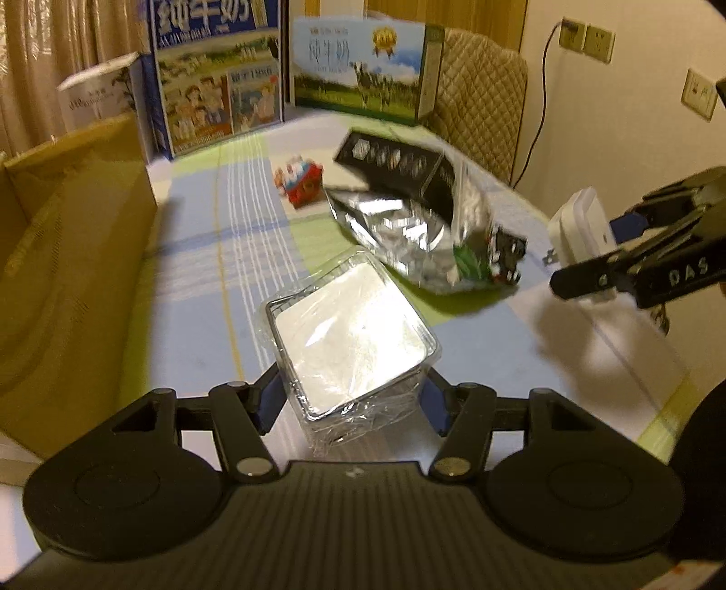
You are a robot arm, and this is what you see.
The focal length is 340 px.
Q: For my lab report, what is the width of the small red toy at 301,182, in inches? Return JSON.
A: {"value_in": 2.0}
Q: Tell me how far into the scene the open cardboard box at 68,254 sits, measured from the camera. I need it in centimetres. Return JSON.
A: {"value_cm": 15.4}
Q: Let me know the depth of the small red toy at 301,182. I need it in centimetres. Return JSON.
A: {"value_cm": 34.9}
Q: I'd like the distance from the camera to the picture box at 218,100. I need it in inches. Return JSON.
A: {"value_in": 17.8}
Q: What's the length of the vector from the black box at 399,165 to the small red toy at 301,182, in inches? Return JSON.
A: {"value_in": 4.5}
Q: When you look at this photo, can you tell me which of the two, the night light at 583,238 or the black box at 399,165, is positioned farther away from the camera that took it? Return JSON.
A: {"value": "black box"}
